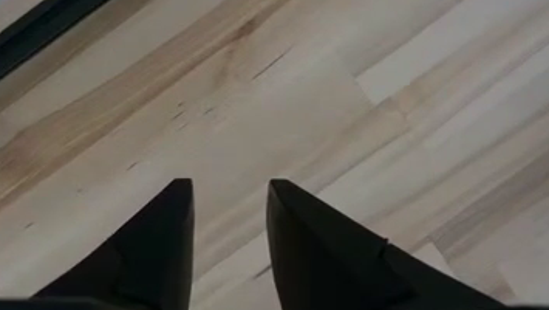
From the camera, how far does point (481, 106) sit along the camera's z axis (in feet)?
1.17

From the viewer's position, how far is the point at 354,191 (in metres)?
0.35

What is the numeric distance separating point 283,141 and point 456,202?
125 mm

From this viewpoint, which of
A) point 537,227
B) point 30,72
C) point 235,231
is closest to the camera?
point 30,72

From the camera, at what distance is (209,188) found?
331 millimetres

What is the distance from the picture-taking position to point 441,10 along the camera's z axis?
34.3 cm

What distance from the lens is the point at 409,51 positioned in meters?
0.34

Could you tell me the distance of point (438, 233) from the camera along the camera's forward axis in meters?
0.36

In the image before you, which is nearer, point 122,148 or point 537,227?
point 122,148

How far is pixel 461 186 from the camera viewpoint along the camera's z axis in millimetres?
362

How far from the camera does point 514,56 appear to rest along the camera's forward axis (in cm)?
35.6

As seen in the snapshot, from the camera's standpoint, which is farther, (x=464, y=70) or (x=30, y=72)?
(x=464, y=70)

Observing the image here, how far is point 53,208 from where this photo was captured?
31.4 cm

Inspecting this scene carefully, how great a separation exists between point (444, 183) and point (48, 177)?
0.864 ft

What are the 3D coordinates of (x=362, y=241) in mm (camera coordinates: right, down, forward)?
(13, 13, 81)

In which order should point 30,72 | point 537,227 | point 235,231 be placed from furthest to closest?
point 537,227 → point 235,231 → point 30,72

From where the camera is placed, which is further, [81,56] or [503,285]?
[503,285]

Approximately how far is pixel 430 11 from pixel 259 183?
159mm

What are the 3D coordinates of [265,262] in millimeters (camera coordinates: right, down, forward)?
(-8, 72, 345)

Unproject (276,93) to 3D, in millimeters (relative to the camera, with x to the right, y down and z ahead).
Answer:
(0, -40, 330)

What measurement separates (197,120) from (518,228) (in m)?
0.23

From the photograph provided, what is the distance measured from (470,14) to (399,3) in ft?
0.16

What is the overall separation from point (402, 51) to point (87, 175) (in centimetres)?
22.2
